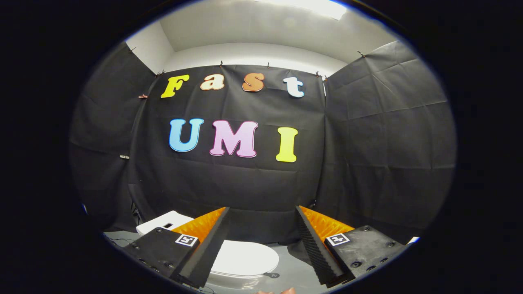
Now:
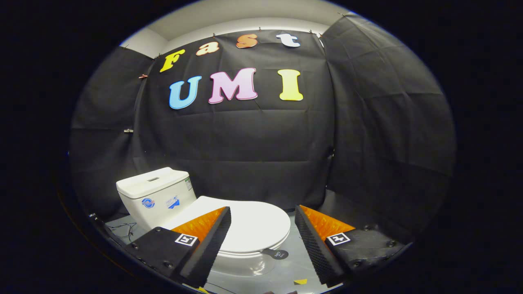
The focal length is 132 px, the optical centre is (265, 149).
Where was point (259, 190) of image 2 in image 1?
[249, 232]
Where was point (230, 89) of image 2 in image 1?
[231, 143]
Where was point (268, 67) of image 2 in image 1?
[269, 122]
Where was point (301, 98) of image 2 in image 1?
[294, 160]
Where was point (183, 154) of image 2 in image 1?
[181, 195]
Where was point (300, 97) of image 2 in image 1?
[294, 159]
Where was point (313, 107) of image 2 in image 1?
[303, 168]
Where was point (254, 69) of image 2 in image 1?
[256, 124]
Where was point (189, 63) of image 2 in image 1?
[192, 98]
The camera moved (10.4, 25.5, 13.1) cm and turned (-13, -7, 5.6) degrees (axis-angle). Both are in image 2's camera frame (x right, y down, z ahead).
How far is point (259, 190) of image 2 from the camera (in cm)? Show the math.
Same point in image 1: (249, 232)
Lens distortion: too large to triangulate
Depth by eye ~ 98.4 cm
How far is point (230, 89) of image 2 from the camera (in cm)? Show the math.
Same point in image 1: (231, 143)
Lens distortion: too large to triangulate
Depth by eye ~ 88.2 cm
